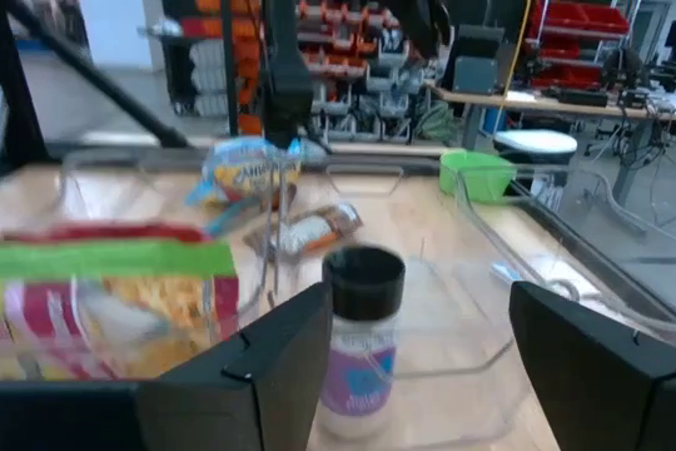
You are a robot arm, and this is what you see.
(1) how much to move the arm left or right and up or down so it lines up with the small black-capped bottle near <358, 327>
(Unit: cm) Reply in plain English.
Solution: Depth aside, aligning with the small black-capped bottle near <358, 327> needs a move of 2.2 cm left and 6.3 cm down.
(2) Distance from the jaw tips to the small black-capped bottle near <358, 327> along the approach axis? (Unit: cm) Reply in plain English.
Solution: In the pointing direction, the distance still to close between the jaws and the small black-capped bottle near <358, 327> is 7.7 cm.
